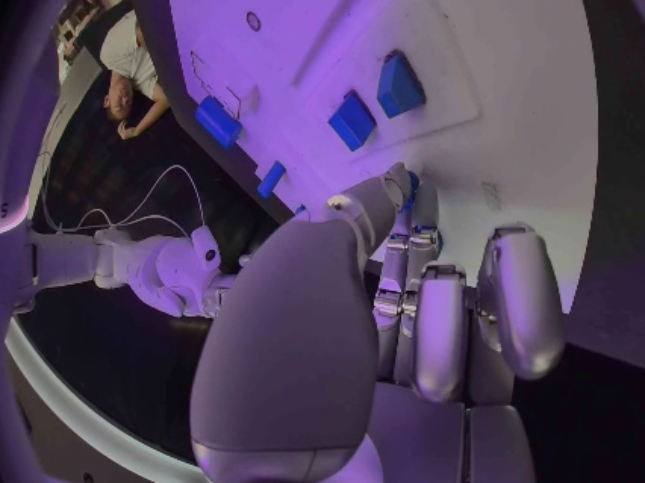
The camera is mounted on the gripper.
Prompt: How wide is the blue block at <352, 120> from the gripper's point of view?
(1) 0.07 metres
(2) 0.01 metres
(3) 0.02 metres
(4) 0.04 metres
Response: 3

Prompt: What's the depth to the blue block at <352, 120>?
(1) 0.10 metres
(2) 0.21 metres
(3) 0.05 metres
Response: 1

